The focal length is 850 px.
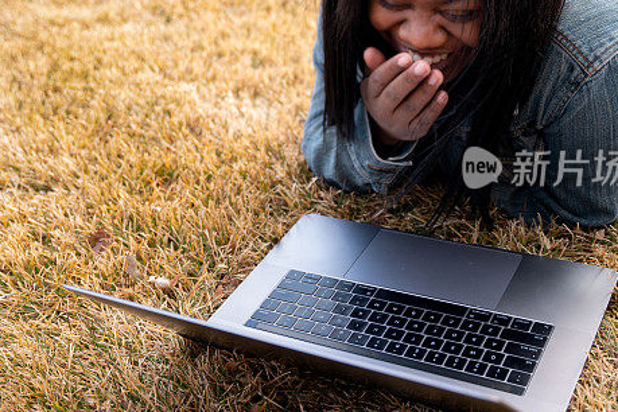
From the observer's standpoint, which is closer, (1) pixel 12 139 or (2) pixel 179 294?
(2) pixel 179 294

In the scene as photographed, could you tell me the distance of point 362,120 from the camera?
259 centimetres

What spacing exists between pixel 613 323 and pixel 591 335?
0.24 metres

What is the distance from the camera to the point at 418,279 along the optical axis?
7.48 feet

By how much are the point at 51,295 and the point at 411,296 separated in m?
1.05

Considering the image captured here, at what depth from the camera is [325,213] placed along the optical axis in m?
2.78

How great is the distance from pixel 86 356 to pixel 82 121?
1381mm

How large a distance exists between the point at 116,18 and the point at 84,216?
193cm

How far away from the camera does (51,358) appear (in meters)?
2.25

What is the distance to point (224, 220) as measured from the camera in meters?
2.75

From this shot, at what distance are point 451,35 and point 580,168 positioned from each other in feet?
1.85

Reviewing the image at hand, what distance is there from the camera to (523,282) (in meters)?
2.24

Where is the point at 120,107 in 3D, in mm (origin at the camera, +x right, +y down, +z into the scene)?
(-787, -413, 3477)

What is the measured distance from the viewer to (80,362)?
88.0 inches

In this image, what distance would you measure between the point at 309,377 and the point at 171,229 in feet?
2.63

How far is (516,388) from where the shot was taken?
1896mm

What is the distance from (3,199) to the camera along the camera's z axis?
9.57ft

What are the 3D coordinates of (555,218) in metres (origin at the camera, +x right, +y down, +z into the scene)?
(0.74, 0.04, 2.64)

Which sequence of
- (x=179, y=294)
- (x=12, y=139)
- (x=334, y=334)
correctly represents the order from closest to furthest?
(x=334, y=334), (x=179, y=294), (x=12, y=139)

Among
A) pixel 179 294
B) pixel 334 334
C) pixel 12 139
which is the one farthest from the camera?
pixel 12 139

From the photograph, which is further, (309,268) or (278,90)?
(278,90)

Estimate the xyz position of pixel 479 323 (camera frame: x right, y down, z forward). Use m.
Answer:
(0.40, 0.28, 2.09)
